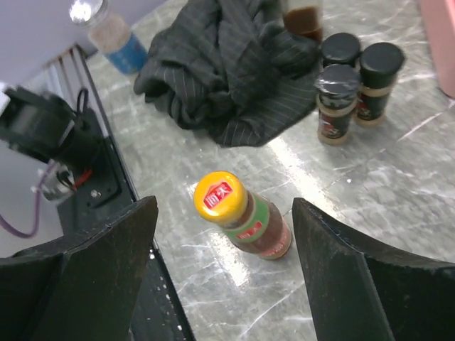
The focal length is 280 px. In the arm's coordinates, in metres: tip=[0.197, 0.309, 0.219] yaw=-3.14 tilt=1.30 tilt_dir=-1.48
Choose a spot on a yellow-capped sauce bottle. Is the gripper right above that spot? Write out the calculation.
Yellow-capped sauce bottle: at (252, 222)
Going straight down, the gripper lands at: (239, 217)
Offset right in the image ≈ 0.002 m
Offset up in the image ≈ 0.002 m
Image right, in the arm's axes = (cos(yaw), sin(yaw)) = (cos(-3.14), sin(-3.14)) = (-1.000, -0.002)
Image up, in the arm's axes = (-sin(yaw), cos(yaw)) = (0.002, -1.000)
Move = offset right × image right + offset up × image up = 0.002 × (-1.000, -0.002) + 0.002 × (0.002, -1.000) = (-0.002, -0.002) m
New position = tip + move = (0.197, 0.309) + (-0.002, -0.002) = (0.195, 0.307) m
Distance to move = √((-0.002)² + (-0.002)²) = 0.003 m
Lined up (within 0.02 m)? 0.003 < 0.02, so yes
